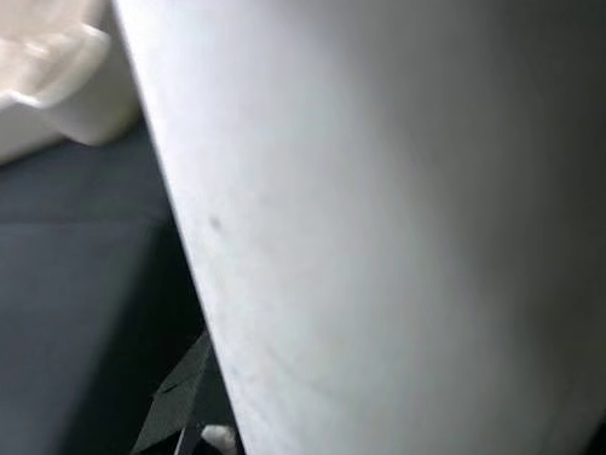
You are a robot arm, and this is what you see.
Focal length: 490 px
**Question:** So how far away from us is the leg near (404,224) in this picture?
a: 26 millimetres
b: 72 millimetres
c: 43 millimetres
d: 120 millimetres
**Answer:** c

**Question:** Find the distance between pixel (189,91) and the camera.
a: 18 millimetres
b: 29 millimetres
c: 11 millimetres
d: 46 millimetres
**Answer:** d

**Question:** Between pixel (92,317) and pixel (90,114), which is at greater depth?
a: pixel (92,317)
b: pixel (90,114)
**Answer:** b

**Question:** quick check: pixel (88,116) or pixel (148,236) closer to cam?
a: pixel (88,116)
b: pixel (148,236)
**Answer:** b

**Question:** Which lies at a shorter distance from the camera: pixel (84,90) or pixel (503,0)?
a: pixel (84,90)
b: pixel (503,0)
**Answer:** b

